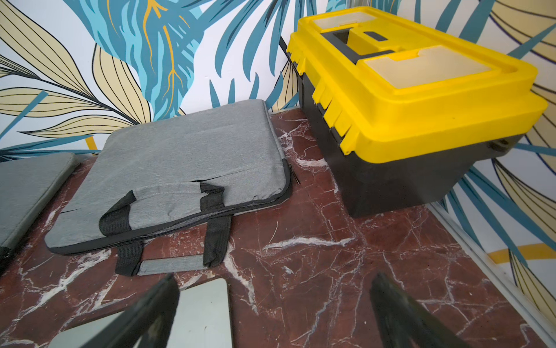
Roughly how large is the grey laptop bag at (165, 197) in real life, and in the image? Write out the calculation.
Real span ≈ 40.2 cm
Endpoints: (55, 222), (290, 169)
Span in pixels = √((290 − 55)² + (222 − 169)²) = 241 px
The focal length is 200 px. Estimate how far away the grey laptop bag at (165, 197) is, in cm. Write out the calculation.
Depth = focal length × real span / span in pixels = 200 × 40.2 / 241 = 33.4 cm
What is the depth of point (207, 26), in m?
0.403
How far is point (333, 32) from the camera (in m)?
0.315
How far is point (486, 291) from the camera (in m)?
0.222
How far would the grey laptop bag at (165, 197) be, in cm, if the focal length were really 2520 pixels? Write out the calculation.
Depth = focal length × real span / span in pixels = 2520 × 40.2 / 241 = 420.3 cm
